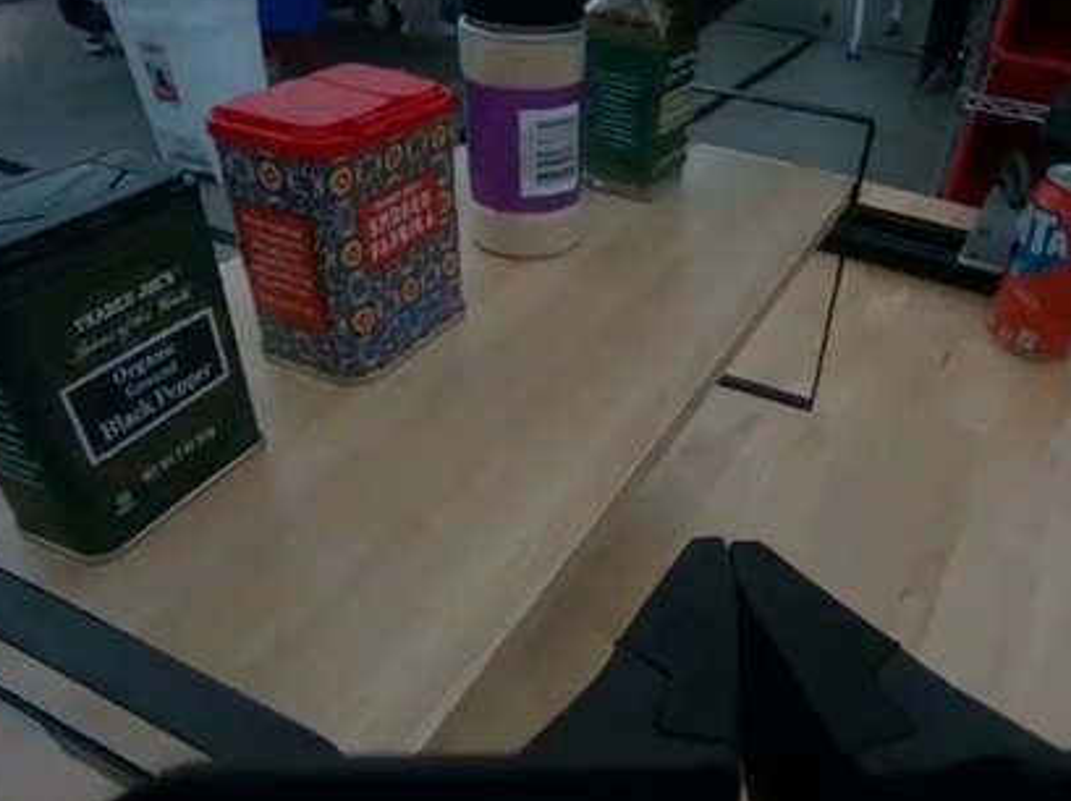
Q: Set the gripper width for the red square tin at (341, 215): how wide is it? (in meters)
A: 0.068 meters.
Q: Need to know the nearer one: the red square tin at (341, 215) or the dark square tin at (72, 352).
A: The dark square tin.
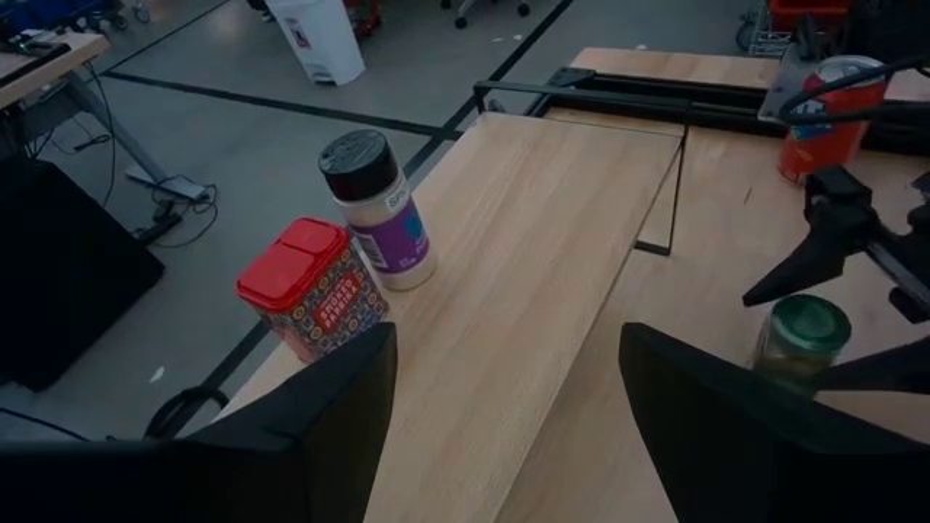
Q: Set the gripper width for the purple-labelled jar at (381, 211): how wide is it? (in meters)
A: 0.046 meters.
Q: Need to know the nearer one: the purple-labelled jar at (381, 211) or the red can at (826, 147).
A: The purple-labelled jar.
